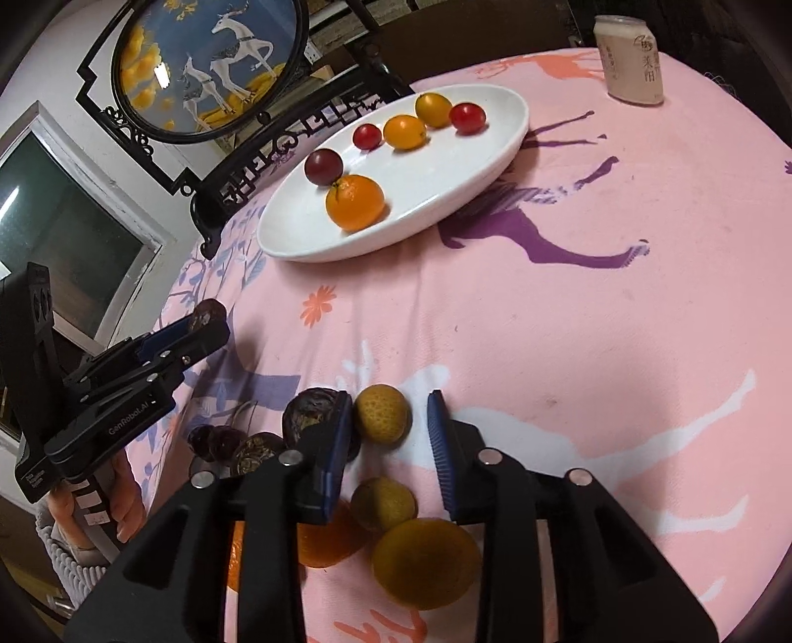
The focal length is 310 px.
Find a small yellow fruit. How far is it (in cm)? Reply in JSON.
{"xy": [383, 413], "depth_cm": 12.2}
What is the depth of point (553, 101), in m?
0.21
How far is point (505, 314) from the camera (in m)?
0.14
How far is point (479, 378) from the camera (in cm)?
12.6
